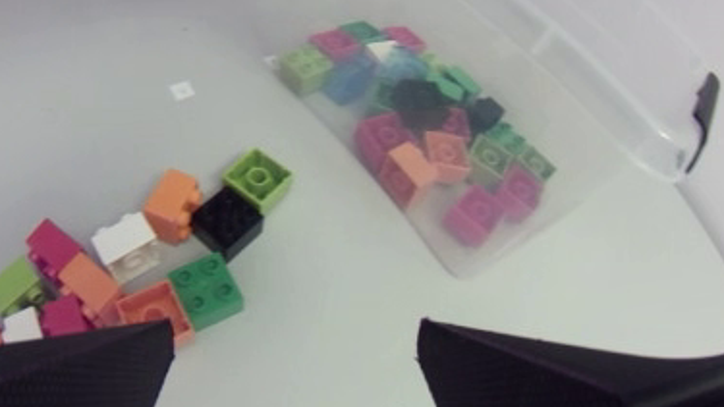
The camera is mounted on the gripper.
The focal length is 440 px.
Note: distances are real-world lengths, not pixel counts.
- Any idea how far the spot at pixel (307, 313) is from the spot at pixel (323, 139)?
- 13.3cm
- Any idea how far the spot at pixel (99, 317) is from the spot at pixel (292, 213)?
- 13.6cm
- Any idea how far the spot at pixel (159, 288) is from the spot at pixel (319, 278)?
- 9.4cm
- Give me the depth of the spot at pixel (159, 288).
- 20.4cm
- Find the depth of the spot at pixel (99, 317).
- 18.5cm
